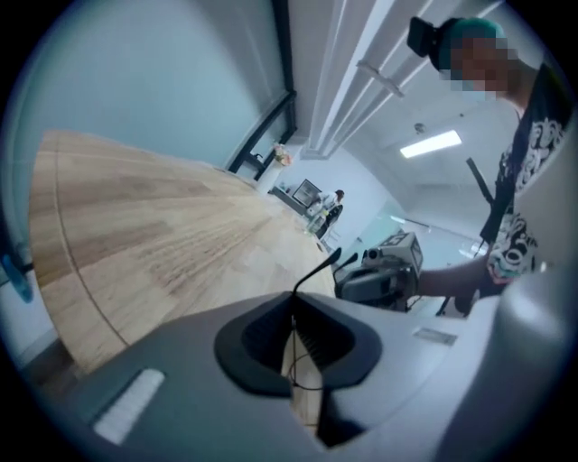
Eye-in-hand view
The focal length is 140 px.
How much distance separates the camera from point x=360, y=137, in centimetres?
328.1 cm
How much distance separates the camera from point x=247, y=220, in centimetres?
37.3 cm
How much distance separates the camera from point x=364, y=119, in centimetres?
127.2 cm
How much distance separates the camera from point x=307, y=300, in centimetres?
9.7 cm
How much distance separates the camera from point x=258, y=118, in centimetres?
124.9 cm
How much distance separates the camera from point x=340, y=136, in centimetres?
213.8 cm
